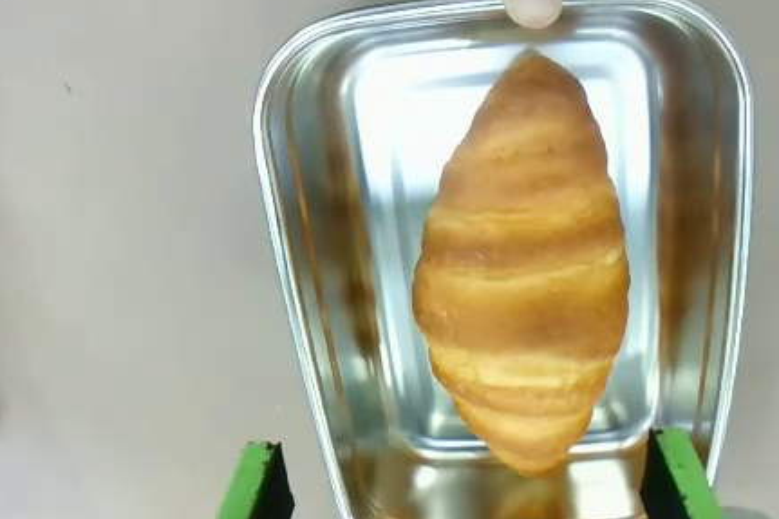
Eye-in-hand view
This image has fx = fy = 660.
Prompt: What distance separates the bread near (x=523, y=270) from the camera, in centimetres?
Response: Somewhere near 16.9 centimetres.

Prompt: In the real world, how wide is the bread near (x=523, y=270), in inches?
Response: Close to 2.3 inches.

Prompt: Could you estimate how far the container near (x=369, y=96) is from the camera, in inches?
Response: Looks like 7.8 inches.

